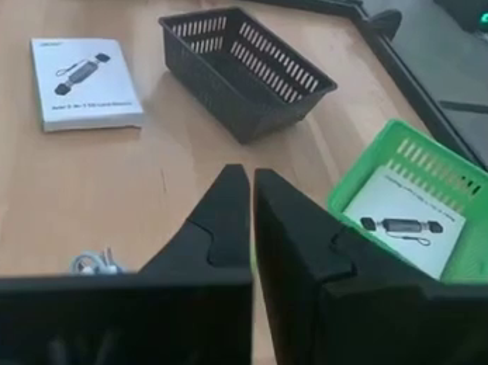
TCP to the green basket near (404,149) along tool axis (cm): 29.2
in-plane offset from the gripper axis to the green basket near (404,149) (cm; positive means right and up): (+16.5, -11.3)
